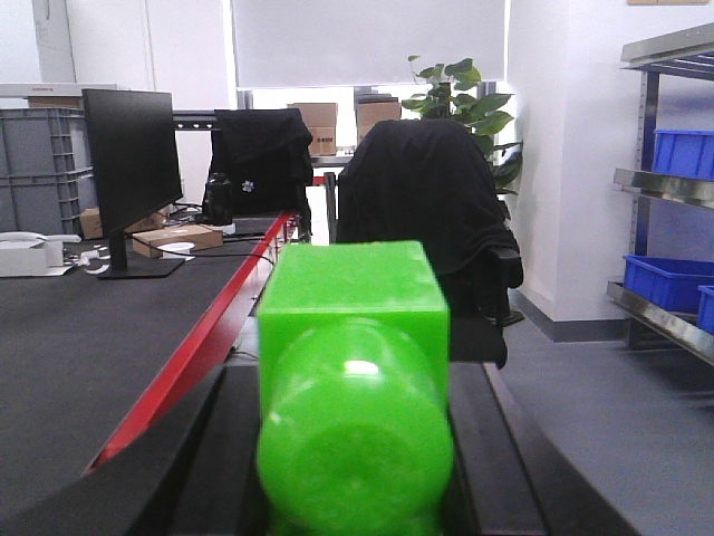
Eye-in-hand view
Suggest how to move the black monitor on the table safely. Hold it by its stand and frame.
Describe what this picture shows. A bright green object with a rounded front is close to the camera in a workspace with a dark red-edged table, a black monitor, a chair draped in black fabric, a leafy plant and metal shelves holding blue bins.
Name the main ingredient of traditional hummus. Chickpeas.
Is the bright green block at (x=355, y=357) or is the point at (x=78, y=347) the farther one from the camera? The point at (x=78, y=347)
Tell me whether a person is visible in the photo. No, there is no person in view.
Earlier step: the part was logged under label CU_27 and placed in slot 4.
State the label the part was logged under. The part was logged under label CU_27.
